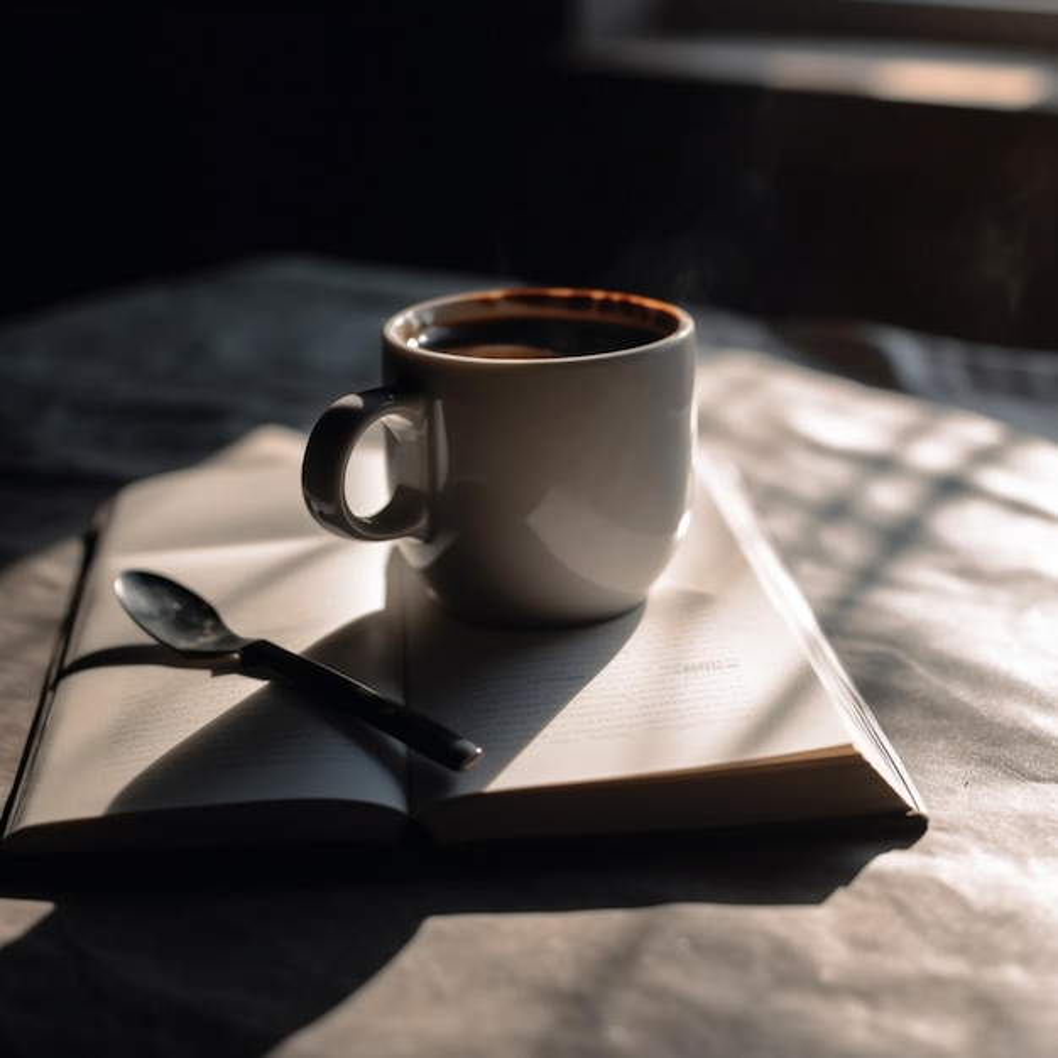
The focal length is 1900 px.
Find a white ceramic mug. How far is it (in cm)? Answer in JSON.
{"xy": [523, 448], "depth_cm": 50.2}
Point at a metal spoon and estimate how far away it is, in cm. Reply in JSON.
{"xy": [299, 671], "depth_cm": 47.8}
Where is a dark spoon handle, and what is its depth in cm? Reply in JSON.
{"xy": [364, 703], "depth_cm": 46.1}
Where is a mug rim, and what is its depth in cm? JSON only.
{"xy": [534, 306], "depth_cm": 56.8}
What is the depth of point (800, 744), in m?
0.438
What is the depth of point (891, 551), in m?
0.597
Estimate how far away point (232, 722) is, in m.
0.466
